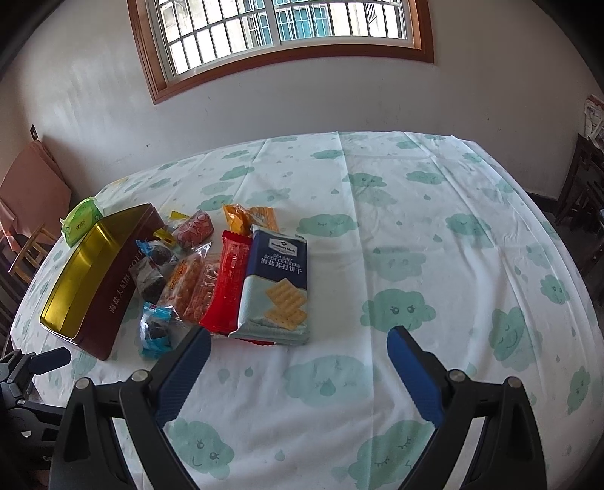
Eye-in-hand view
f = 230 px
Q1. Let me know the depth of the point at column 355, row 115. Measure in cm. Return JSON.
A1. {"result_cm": 98.7}

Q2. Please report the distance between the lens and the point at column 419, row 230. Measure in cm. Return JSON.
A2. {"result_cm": 24.6}

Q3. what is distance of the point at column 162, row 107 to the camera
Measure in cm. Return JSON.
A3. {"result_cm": 98.9}

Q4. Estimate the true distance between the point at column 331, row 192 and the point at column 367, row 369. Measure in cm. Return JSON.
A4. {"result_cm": 24.3}

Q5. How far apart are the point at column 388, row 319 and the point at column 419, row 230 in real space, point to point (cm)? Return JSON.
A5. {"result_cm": 12.6}

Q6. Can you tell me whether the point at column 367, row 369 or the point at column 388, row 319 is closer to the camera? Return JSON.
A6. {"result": "point at column 367, row 369"}

